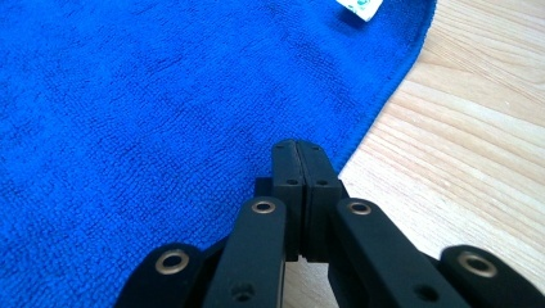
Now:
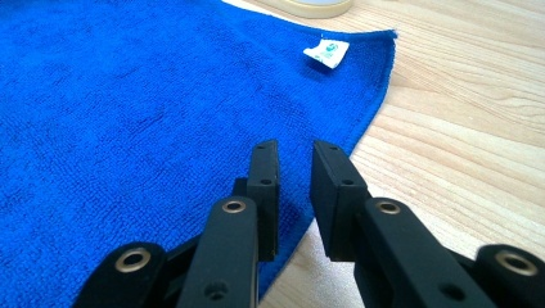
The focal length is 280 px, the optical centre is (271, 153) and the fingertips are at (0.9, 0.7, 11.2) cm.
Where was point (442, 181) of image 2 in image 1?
[478, 173]
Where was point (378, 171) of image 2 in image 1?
[408, 158]
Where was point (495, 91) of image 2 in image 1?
[533, 74]
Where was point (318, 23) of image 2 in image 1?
out of view
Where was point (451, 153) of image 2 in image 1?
[487, 141]
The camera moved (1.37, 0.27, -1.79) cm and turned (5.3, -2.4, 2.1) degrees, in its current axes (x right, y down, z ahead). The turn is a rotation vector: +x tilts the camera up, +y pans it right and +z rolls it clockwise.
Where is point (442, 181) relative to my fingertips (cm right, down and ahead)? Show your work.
In image 1: (478, 173)
Lens distortion: small
Without the rotation = (478, 173) rotated by (-5.3, 2.4, -2.1) degrees = (500, 192)
Parallax in x = 500 − 442 = 58 px
Pixels from centre = 500 − 271 = 229 px
Depth = (focal length × move right − pixels from centre × move ahead) ÷ parallax = (280 × 1.37 − 229 × (-1.79)) ÷ 58 = (383.6 − (-409.91)) ÷ 58 = 793.51 ÷ 58 = 13.7 cm
Right of the camera = (x − centre x) × depth ÷ focal length = (442 − 271) × 13.7 ÷ 280 = 8.4 cm
Down from the camera = (y − centre y) × depth ÷ focal length = (181 − 153) × 13.7 ÷ 280 = 1.4 cm
From the fingertips = (right, down, depth) − fingertips = (8.4, 1.4, 13.7) − (0.9, 0.7, 11.2) = (7.5, 0.7, 2.5) cm
Would closing now pinch that exact spot? no
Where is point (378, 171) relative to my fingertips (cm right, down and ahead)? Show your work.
In image 1: (408, 158)
Lens distortion: small
Without the rotation = (408, 158) rotated by (-5.3, 2.4, -2.1) degrees = (424, 179)
Parallax in x = 424 − 378 = 46 px
Pixels from centre = 424 − 271 = 153 px
Depth = (focal length × move right − pixels from centre × move ahead) ÷ parallax = (280 × 1.37 − 153 × (-1.79)) ÷ 46 = (383.6 − (-273.87)) ÷ 46 = 657.47 ÷ 46 = 14.3 cm
Right of the camera = (x − centre x) × depth ÷ focal length = (378 − 271) × 14.3 ÷ 280 = 5.5 cm
Down from the camera = (y − centre y) × depth ÷ focal length = (171 − 153) × 14.3 ÷ 280 = 0.9 cm
From the fingertips = (right, down, depth) − fingertips = (5.5, 0.9, 14.3) − (0.9, 0.7, 11.2) = (4.6, 0.2, 3.1) cm
Would closing now pinch that exact spot? no
